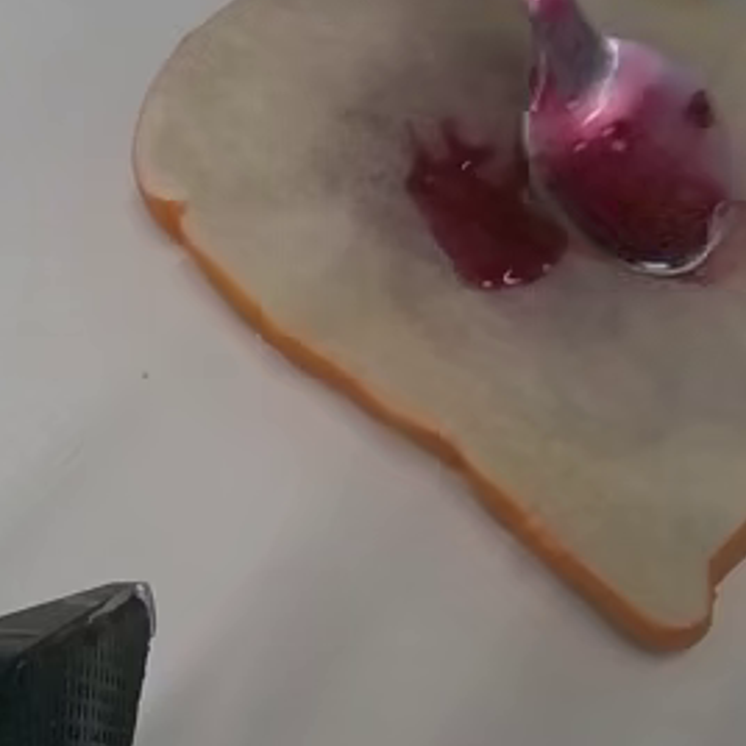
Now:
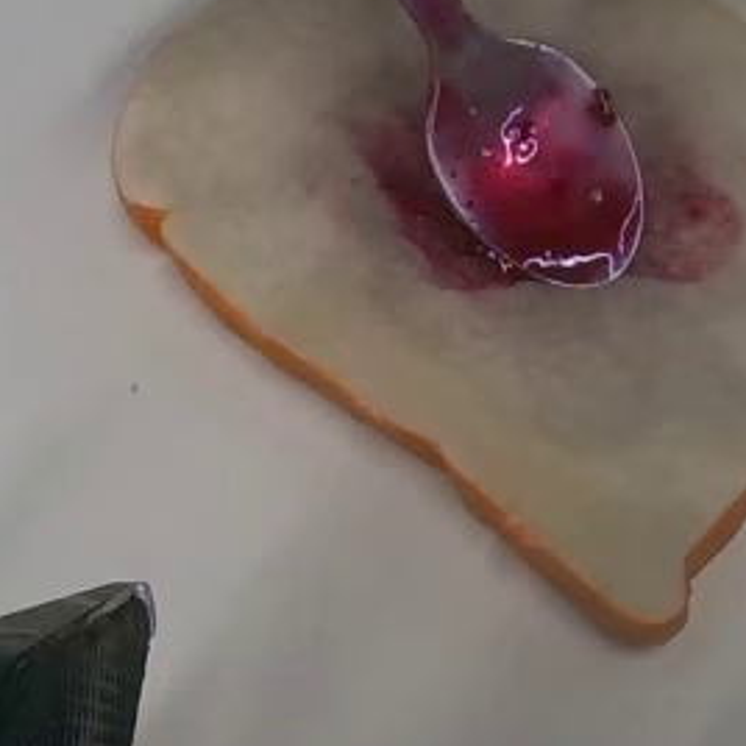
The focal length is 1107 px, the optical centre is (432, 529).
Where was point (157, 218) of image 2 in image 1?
[176, 212]
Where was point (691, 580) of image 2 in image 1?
[716, 586]
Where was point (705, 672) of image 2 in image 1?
[724, 679]
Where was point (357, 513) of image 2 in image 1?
[373, 511]
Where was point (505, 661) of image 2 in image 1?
[520, 663]
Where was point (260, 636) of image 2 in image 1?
[272, 632]
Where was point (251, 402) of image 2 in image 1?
[268, 397]
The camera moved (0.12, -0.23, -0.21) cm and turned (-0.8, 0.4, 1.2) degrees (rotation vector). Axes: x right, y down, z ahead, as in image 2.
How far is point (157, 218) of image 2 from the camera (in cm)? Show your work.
Match in image 1: (176, 212)
Lens distortion: small
Without the rotation = (176, 212) rotated by (0.8, -0.4, -1.2) degrees = (160, 200)
Disparity in y = 200 - 218 = -18 px
Pixels from centre = 200 - 529 = -329 px
Depth = (focal length * move down - pixels from centre * move ahead) / disparity = (1107 * (-0.23) - (-329) * (-0.21)) / (-18) = (-254.61 - 69.09) / (-18) = -323.7 / (-18) = 18.0 cm
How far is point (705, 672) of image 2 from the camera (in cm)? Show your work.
Match in image 1: (724, 679)
Lens distortion: small
Without the rotation = (724, 679) rotated by (0.8, -0.4, -1.2) degrees = (718, 657)
Disparity in y = 657 - 672 = -15 px
Pixels from centre = 657 - 529 = 128 px
Depth = (focal length * move down - pixels from centre * move ahead) / disparity = (1107 * (-0.23) - 128 * (-0.21)) / (-15) = (-254.61 - (-26.88)) / (-15) = -227.73 / (-15) = 15.2 cm
